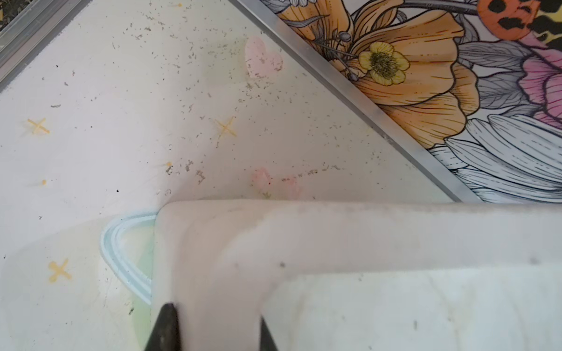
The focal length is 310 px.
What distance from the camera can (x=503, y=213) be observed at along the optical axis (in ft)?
0.39

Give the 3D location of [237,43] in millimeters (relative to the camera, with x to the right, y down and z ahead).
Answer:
(-54, -149, 364)

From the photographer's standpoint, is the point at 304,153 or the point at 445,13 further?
the point at 304,153

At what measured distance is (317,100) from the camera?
394 mm

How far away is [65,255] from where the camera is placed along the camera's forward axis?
0.27 m

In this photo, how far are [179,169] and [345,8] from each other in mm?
245

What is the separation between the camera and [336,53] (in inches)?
16.28

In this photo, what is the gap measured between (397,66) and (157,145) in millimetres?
281

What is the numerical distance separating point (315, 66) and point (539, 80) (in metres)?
0.20

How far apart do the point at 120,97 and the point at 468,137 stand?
0.40 metres

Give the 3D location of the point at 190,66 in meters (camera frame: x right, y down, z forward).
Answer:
(-0.104, -0.118, 0.339)

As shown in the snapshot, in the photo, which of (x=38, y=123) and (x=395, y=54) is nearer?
(x=38, y=123)

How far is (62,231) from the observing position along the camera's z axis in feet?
0.90

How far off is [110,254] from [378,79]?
361 millimetres

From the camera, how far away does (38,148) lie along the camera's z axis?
27.3 cm

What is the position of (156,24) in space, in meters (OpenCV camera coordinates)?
(-0.143, -0.164, 0.330)

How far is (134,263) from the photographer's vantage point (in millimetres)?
298

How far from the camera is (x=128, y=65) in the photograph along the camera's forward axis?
31.3cm

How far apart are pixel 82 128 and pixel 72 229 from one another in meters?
0.10

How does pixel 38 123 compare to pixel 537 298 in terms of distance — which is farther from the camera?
pixel 38 123

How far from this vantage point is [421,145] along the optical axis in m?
0.46

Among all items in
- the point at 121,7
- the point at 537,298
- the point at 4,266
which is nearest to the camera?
the point at 537,298

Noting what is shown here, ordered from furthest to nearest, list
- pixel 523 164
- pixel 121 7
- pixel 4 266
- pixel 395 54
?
pixel 523 164 > pixel 395 54 > pixel 121 7 > pixel 4 266
